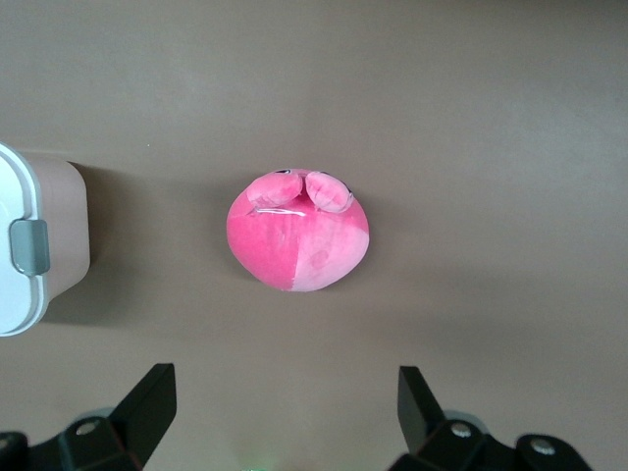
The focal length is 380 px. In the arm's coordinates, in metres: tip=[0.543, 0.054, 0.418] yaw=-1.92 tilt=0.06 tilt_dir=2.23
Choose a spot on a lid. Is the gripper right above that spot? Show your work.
Lid: at (25, 255)
Where the gripper would land: (313, 247)
Gap right in the picture ≈ -0.340 m
Gap up in the picture ≈ -0.008 m
Picture right, in the arm's axes = (cos(yaw), sin(yaw)) = (cos(-1.92), sin(-1.92)) = (-0.342, -0.940)
Picture up, in the arm's axes = (-sin(yaw), cos(yaw)) = (0.940, -0.342)
Move = gap right × picture right + gap up × picture up = -0.340 × (-0.342, -0.940) + (-0.008) × (0.940, -0.342) = (0.109, 0.322) m
New position = tip + move = (0.543, 0.054) + (0.109, 0.322) = (0.652, 0.376) m
Length of the move = √(0.109² + 0.322²) = 0.340 m
Lined up (within 0.02 m)? 0.340 ≥ 0.02, so no
